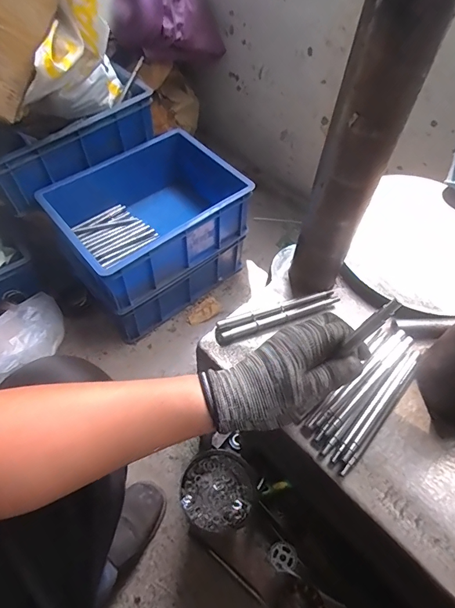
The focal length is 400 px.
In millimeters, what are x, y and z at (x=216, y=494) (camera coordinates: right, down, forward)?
(-19, 323, 669)

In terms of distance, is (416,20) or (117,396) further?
(117,396)

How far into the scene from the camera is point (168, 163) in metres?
0.995

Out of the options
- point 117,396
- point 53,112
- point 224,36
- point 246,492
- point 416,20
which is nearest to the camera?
point 416,20

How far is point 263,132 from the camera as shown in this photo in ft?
4.035

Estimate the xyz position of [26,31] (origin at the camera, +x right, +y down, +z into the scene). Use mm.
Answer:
(-339, -460, 668)

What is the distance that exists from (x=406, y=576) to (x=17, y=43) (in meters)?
1.136

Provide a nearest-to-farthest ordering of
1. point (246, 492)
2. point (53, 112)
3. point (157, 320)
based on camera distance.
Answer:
point (246, 492) < point (53, 112) < point (157, 320)

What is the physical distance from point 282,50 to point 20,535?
1.140m

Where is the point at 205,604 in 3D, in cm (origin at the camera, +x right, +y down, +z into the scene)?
(-3.8, 52.9, 69.6)

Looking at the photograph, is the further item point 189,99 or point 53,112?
point 189,99

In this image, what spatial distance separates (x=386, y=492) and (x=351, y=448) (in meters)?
0.054

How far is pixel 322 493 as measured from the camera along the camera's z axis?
0.793 meters

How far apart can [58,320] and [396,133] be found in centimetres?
78.0

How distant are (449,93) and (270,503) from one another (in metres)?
0.914

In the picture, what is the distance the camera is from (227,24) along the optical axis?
1083 millimetres

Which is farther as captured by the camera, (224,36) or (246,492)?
(224,36)

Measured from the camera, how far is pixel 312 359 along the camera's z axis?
35.0cm

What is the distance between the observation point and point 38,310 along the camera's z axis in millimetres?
857

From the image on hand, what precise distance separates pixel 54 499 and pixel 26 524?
87 mm

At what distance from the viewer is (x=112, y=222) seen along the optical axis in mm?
965

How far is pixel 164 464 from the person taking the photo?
820 mm

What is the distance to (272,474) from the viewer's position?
0.807 m
